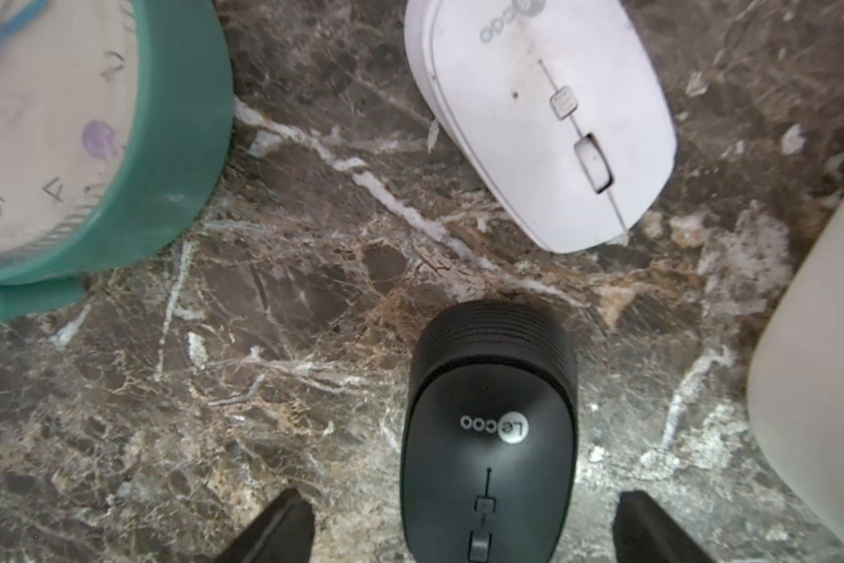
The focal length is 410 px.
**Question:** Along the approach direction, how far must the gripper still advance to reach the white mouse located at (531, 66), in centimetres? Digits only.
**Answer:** 6.3

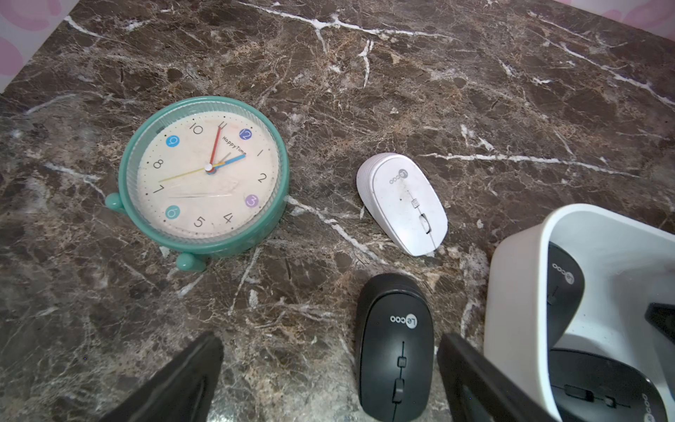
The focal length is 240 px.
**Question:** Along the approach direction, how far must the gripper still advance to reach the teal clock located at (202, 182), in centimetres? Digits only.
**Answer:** 11.4

